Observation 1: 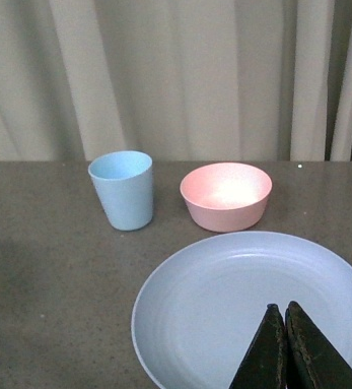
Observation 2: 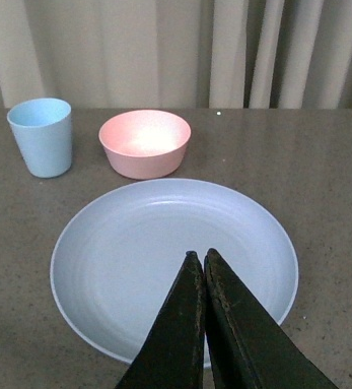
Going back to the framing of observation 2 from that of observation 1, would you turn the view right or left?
Right
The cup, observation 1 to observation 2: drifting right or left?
Left
